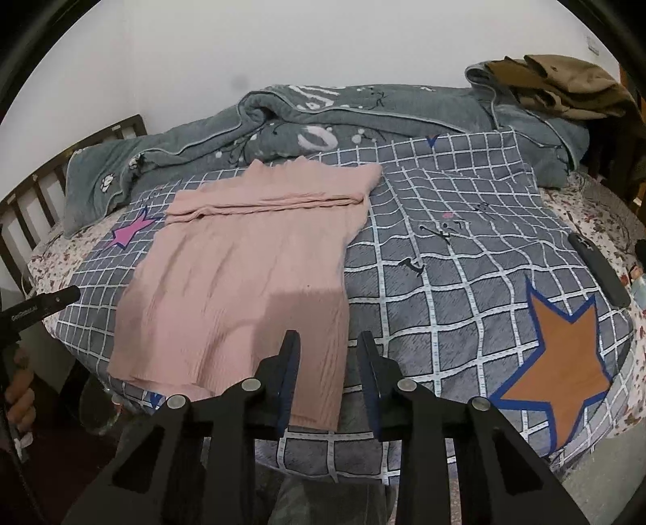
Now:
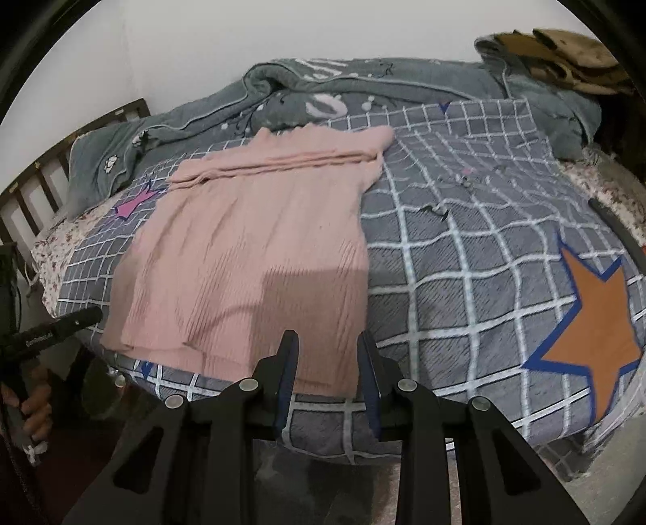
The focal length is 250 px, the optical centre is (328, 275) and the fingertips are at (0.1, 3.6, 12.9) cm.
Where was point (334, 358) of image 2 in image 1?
[319, 397]
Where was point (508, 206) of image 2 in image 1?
[482, 256]
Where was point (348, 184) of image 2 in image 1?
[335, 230]
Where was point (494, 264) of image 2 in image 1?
[462, 317]
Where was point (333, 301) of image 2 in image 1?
[319, 350]
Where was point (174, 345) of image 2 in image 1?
[183, 382]
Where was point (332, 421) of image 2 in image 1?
[318, 448]
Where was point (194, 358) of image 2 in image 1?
[202, 394]
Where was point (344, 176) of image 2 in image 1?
[331, 221]
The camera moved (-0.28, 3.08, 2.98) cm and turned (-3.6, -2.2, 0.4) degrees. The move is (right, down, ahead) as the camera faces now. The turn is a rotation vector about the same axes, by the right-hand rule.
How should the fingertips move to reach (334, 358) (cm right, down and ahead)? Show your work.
Match in image 1: (319, 397)
Lens distortion: too large to triangulate
Depth ≈ 14.5 cm
Right of the camera ≈ 0.4 cm
Down from the camera ≈ 5.0 cm
From the fingertips = (right, down, depth) - fingertips = (0.4, 5.0, 14.5) - (0.1, 3.6, 12.9) = (0.3, 1.4, 1.6) cm
Would closing now pinch that exact spot? maybe
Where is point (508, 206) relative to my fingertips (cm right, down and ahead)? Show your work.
Match in image 1: (482, 256)
Lens distortion: too large to triangulate
Depth ≈ 18.9 cm
Right of the camera ≈ 17.4 cm
Down from the camera ≈ -6.6 cm
From the fingertips = (right, down, depth) - fingertips = (17.4, -6.6, 18.9) - (0.1, 3.6, 12.9) = (17.3, -10.2, 6.0) cm
Would closing now pinch that exact spot? no
